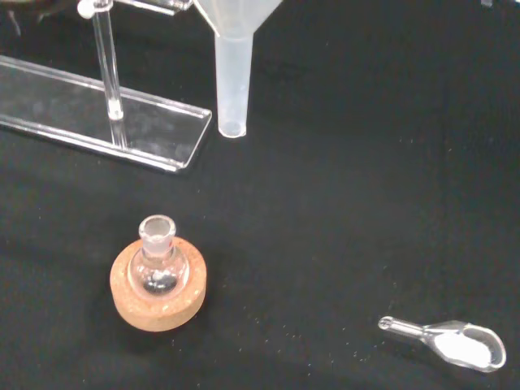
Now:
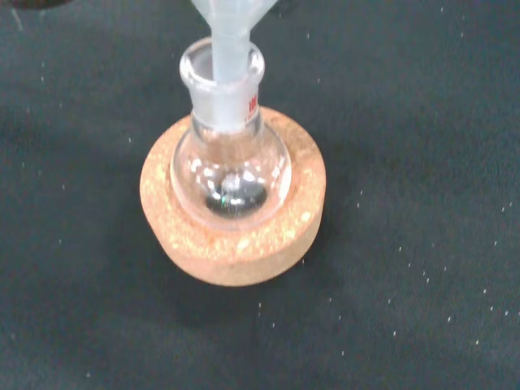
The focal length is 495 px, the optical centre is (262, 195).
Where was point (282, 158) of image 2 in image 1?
[184, 264]
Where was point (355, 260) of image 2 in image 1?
[222, 314]
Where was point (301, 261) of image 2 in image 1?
[195, 316]
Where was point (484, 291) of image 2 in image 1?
[284, 326]
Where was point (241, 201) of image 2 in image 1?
[163, 286]
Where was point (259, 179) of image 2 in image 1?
[172, 274]
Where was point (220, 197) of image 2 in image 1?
[152, 284]
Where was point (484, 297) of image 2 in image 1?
[284, 329]
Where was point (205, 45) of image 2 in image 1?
[151, 219]
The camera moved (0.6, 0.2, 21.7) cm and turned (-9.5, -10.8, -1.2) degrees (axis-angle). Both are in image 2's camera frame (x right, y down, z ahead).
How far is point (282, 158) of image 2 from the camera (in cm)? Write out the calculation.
Same point in image 1: (184, 264)
Lens distortion: small
Corrected for the turn = (184, 264) rotated by (9.5, 10.8, 1.2) degrees = (278, 180)
Shift in y = 180 - 158 = 22 px
Pixels from centre = 180 - 195 = -15 px
Depth = (focal length · move down - pixels from centre · move ahead) / shift = (495 · 0.2 - (-15) · 21.7) / 22 = (99 - (-325.5)) / 22 = 424.5 / 22 = 19.3 cm
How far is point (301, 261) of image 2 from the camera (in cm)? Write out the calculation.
Same point in image 1: (195, 316)
Lens distortion: small
Corrected for the turn = (195, 316) rotated by (9.5, 10.8, 1.2) degrees = (288, 230)
Shift in y = 230 - 261 = -31 px
Pixels from centre = 230 - 195 = 35 px
Depth = (focal length · move down - pixels from centre · move ahead) / shift = (495 · 0.2 - 35 · 21.7) / (-31) = (99 - 759.5) / (-31) = -660.5 / (-31) = 21.3 cm
